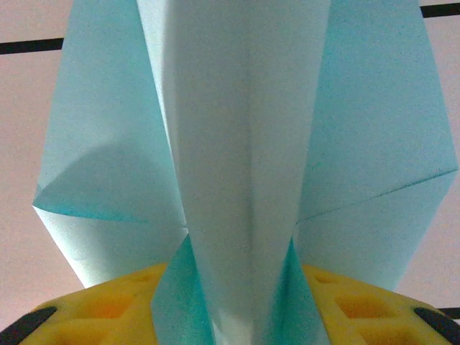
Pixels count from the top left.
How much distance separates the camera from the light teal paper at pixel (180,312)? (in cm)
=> Measured from the camera, the light teal paper at pixel (180,312) is 7.6cm away.
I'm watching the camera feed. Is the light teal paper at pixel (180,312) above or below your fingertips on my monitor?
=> The light teal paper at pixel (180,312) appears below the fingertips in the shot.
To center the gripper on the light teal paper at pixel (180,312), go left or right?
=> Relative to my fingers, the light teal paper at pixel (180,312) is on my left.
